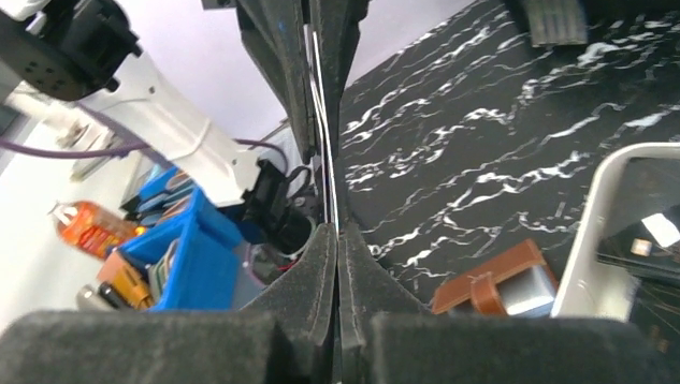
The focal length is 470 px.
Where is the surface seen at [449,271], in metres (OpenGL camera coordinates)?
(0.114, -0.083, -0.487)

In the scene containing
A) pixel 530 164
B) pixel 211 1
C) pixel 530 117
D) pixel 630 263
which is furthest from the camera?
pixel 530 117

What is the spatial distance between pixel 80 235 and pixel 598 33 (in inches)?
36.20

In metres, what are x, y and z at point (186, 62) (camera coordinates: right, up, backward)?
(-0.263, 0.222, -0.790)

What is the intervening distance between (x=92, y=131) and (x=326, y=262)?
153.6 centimetres

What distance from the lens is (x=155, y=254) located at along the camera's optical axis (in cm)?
73.2

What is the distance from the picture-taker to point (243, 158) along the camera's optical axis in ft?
1.774

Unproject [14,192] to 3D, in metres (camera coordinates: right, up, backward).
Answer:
(-1.557, -0.002, -2.223)

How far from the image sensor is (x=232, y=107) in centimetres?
86.5

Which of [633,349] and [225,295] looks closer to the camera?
[633,349]

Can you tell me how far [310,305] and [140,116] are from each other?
1.394 ft

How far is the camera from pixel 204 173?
0.519 m

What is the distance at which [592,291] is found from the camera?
349mm

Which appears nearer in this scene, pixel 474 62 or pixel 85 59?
pixel 85 59

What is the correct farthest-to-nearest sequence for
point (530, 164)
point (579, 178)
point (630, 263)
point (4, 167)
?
point (4, 167)
point (530, 164)
point (579, 178)
point (630, 263)

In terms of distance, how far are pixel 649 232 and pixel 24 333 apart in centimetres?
36.7

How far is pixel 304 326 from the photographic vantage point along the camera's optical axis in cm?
7.2

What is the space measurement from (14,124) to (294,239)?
2.640 meters

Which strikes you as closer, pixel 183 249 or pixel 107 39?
pixel 107 39

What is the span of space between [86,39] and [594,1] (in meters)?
0.526

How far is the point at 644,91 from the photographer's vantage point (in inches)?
18.09

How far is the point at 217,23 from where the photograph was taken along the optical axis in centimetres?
74.1

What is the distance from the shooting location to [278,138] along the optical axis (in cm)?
88.1
